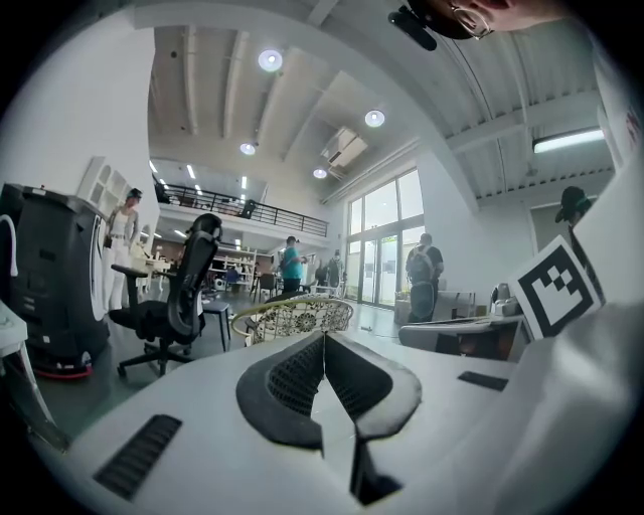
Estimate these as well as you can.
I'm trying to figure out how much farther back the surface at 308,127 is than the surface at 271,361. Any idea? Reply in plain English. Something like 3.98 metres.
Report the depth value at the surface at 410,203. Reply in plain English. It's roughly 4.02 metres from the lens.
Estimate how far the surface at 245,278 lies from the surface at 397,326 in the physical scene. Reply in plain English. Around 4.87 metres.
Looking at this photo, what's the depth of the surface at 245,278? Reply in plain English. The depth is 5.01 metres.
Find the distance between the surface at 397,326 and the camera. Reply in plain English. Maybe 2.67 metres.
